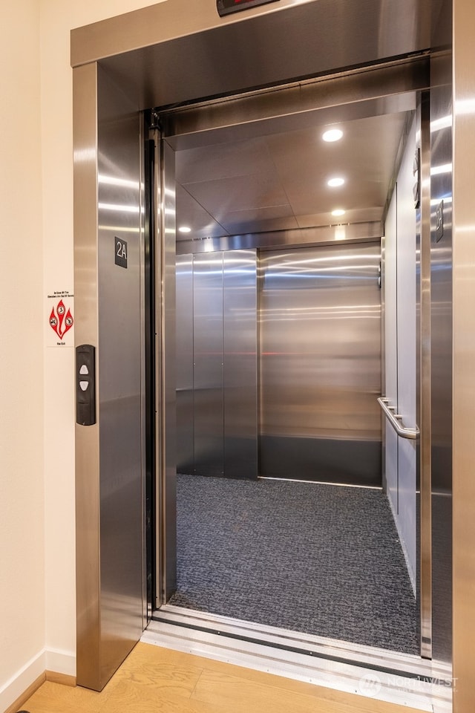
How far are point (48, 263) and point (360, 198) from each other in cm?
261

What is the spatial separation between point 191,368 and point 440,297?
328 cm

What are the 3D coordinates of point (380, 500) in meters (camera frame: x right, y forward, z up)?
(1.31, 3.43, -1.33)

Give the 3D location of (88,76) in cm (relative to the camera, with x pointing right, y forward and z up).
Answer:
(-56, 141, 106)

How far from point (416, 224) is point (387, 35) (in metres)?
0.72

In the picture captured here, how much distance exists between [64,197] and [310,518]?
279 centimetres

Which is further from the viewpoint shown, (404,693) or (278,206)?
(278,206)

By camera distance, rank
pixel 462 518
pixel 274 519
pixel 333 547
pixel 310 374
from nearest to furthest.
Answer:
pixel 462 518, pixel 333 547, pixel 274 519, pixel 310 374

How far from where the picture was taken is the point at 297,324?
4.04m

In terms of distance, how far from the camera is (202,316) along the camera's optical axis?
4254 mm

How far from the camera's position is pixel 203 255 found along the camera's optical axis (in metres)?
4.23

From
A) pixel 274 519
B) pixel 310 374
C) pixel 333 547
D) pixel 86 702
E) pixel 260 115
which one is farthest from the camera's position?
pixel 310 374

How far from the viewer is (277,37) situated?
128 centimetres

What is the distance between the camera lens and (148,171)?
1.82 m

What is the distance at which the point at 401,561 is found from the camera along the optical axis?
236 cm

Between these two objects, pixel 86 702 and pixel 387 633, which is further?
pixel 387 633

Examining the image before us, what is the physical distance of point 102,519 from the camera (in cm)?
144

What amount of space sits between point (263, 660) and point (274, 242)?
3.40 metres

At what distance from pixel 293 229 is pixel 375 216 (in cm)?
79

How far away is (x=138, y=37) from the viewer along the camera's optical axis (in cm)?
133

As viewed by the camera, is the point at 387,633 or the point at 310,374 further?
the point at 310,374

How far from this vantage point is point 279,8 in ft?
3.88

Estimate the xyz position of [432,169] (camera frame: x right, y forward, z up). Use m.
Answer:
(0.74, 1.42, 0.71)
